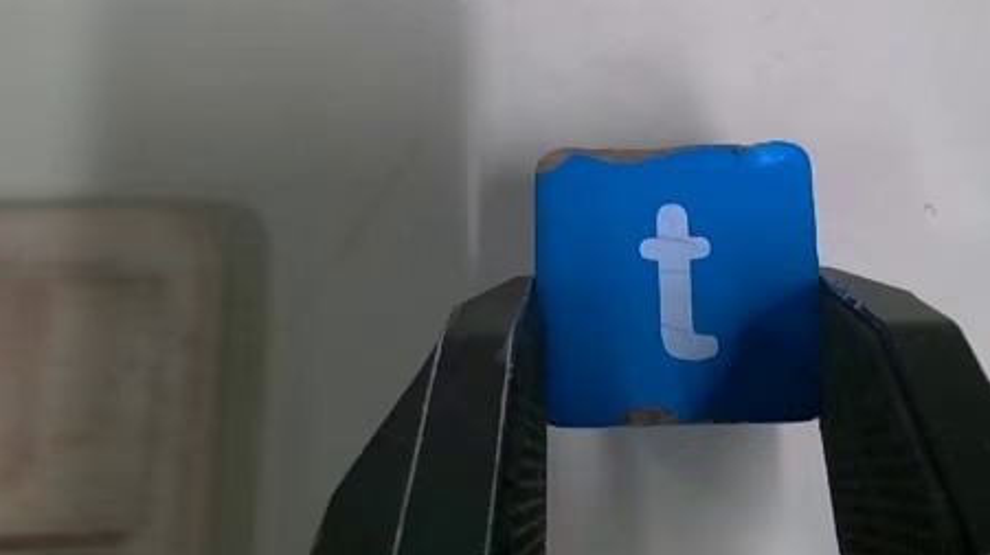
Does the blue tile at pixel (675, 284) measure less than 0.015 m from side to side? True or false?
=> false
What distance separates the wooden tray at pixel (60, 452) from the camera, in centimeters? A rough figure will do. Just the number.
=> 11
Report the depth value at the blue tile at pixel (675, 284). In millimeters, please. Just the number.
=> 96
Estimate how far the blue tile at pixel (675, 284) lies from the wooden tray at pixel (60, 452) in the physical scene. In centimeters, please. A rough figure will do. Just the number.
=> 8
